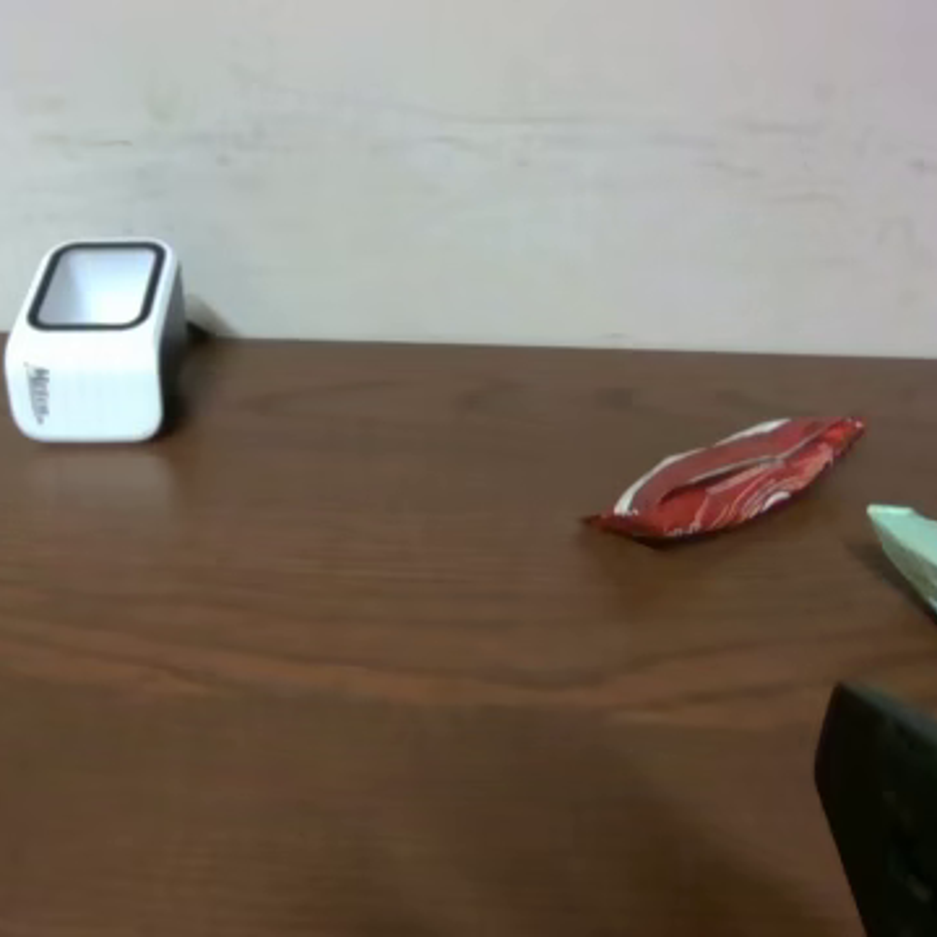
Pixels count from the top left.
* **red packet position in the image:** column 727, row 480
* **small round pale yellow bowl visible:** No
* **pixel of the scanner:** column 95, row 339
